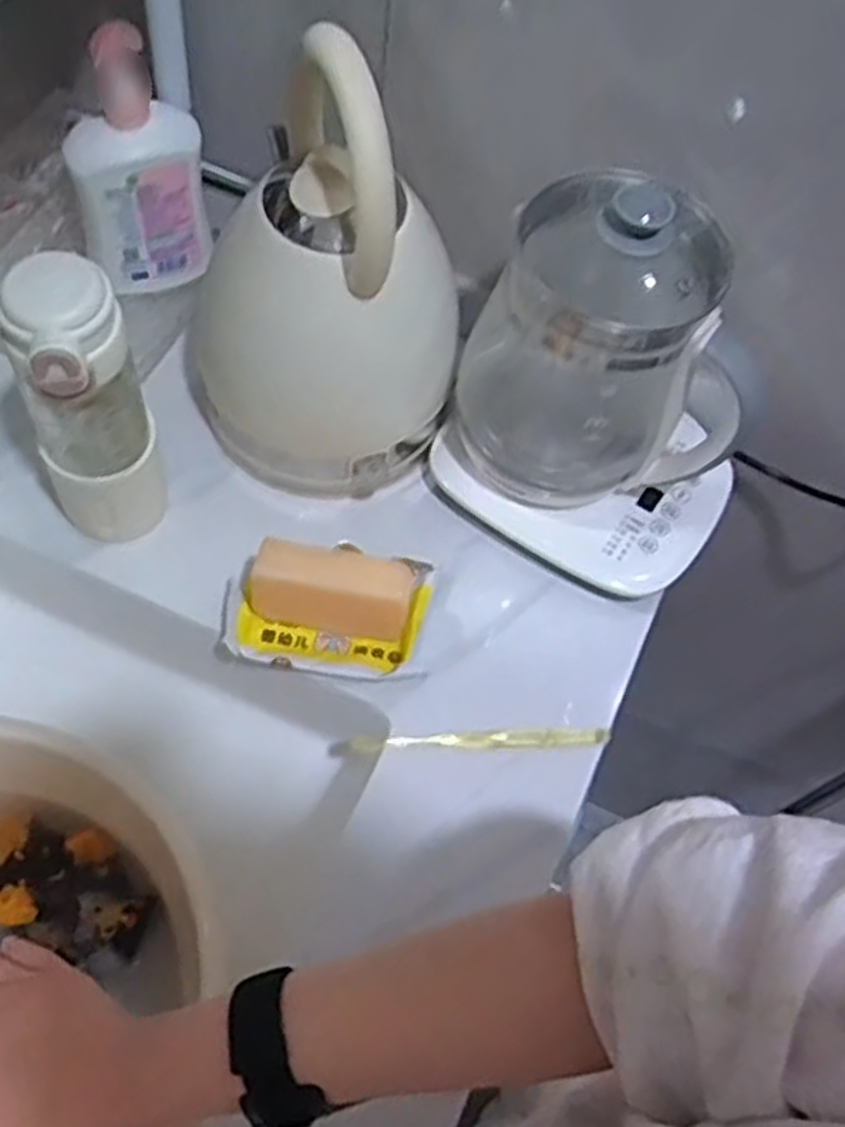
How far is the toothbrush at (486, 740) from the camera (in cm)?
62.0
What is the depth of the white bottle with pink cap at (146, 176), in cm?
66.6
